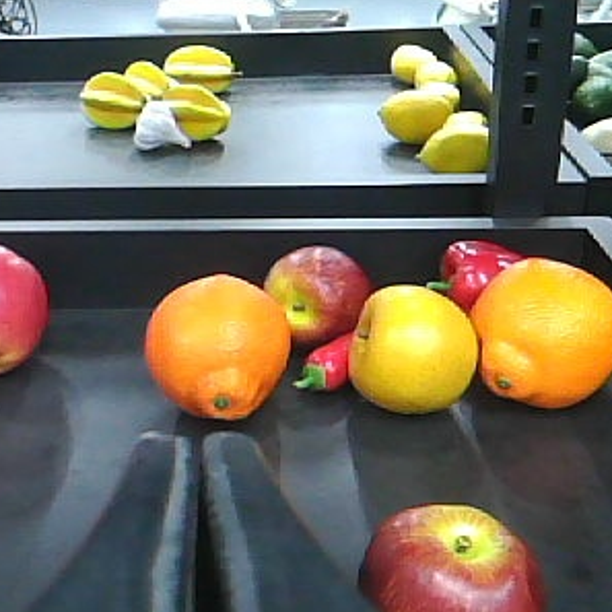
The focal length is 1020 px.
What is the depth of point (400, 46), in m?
1.561
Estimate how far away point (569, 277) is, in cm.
65.8
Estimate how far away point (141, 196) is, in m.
0.921
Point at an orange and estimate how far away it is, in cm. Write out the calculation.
Position in the image: (219, 334)
Edge pixels: (152, 314), (279, 377)
Size in the image = √((279 − 152)² + (377 − 314)²) = 142 px
True size ≈ 9.2 cm
Distance = focal length × true size / size in the image = 1020 × 9.2 / 142 = 66.1 cm
